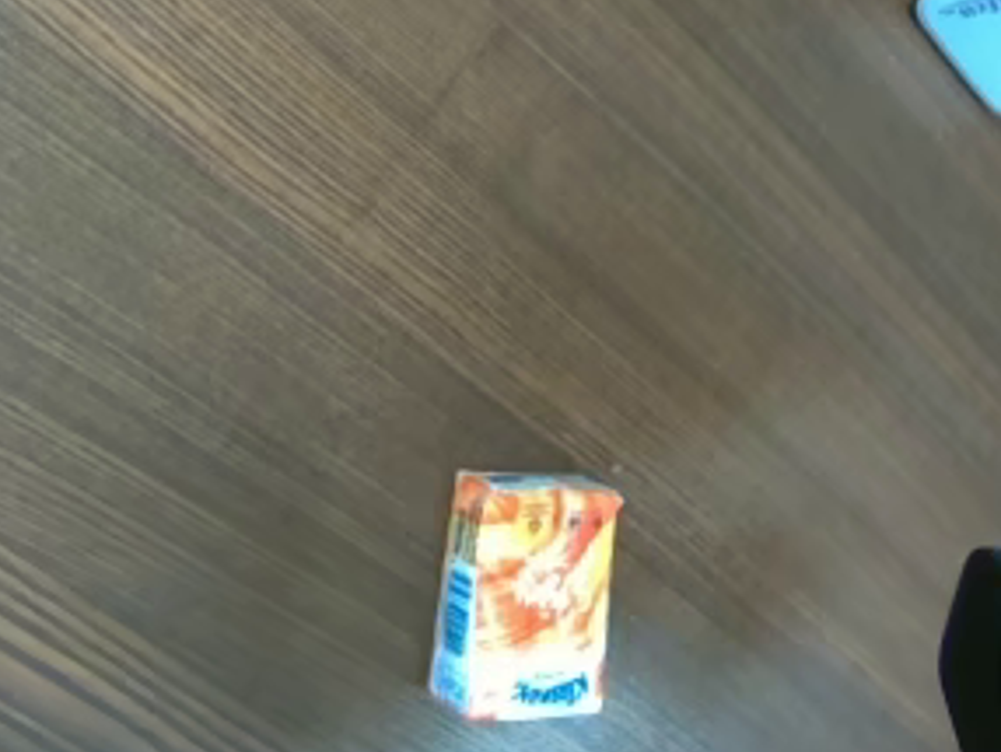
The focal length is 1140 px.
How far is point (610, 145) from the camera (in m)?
0.401
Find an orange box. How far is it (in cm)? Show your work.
Position in the image: (530, 522)
Edges: (514, 718), (536, 478)
Size in the image = sqrt((536 - 514)^2 + (718 - 478)^2) = 241 px
Actual size ≈ 7.4 cm
Distance from the camera = focal length * actual size / size in the image = 1140 * 7.4 / 241 = 35.0 cm
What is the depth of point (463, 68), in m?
0.374
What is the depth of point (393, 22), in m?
0.363
